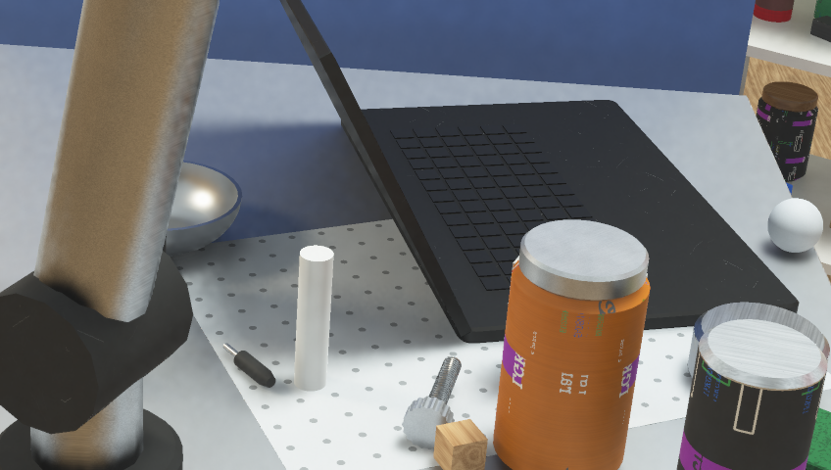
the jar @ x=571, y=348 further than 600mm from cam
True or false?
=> true
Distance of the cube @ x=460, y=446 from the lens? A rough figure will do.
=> roughly 939mm
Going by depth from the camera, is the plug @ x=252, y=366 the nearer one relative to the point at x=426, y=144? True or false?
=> true
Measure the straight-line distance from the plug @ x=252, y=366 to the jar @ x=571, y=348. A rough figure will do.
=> roughly 220mm
